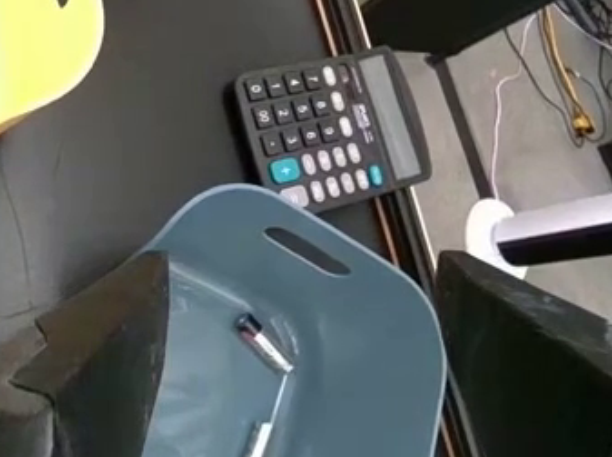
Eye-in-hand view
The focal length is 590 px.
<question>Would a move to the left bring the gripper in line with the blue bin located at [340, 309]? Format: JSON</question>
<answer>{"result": false}</answer>
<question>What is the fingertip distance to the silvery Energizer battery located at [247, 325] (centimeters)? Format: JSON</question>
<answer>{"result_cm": 30.8}</answer>
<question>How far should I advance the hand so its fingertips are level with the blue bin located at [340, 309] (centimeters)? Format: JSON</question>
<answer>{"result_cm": 23.3}</answer>
